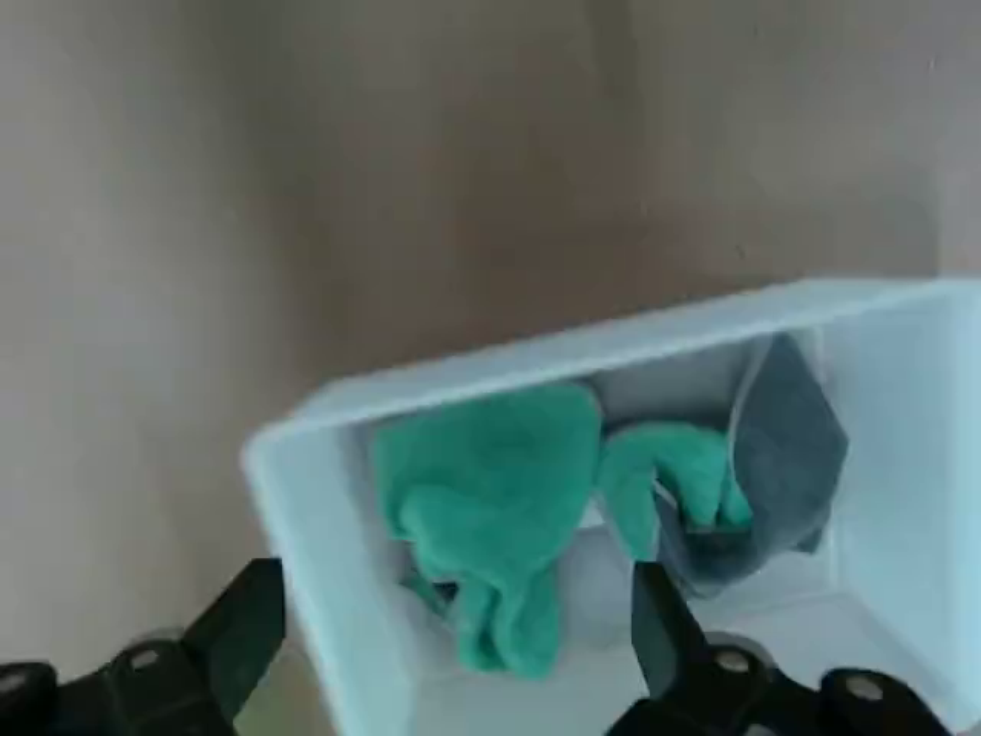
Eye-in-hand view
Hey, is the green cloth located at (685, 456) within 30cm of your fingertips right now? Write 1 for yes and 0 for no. 1
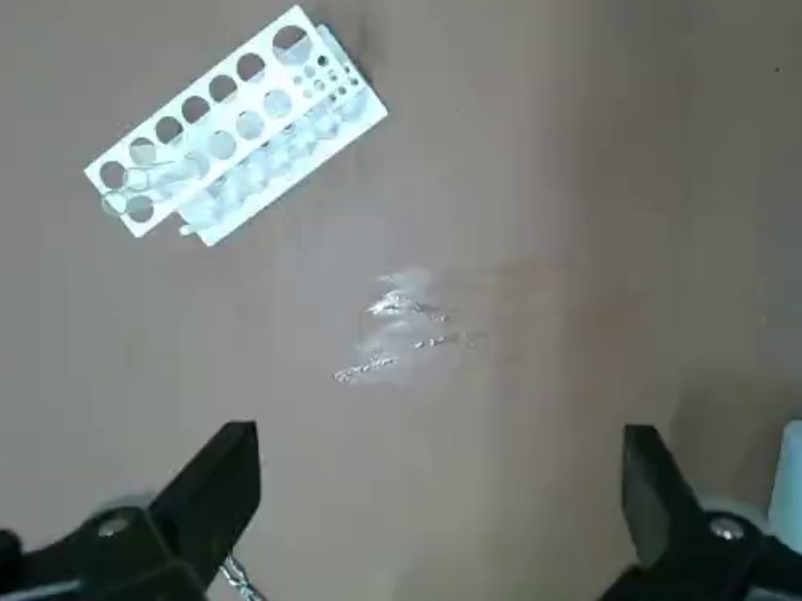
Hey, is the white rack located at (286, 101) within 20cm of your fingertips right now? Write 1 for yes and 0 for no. 0
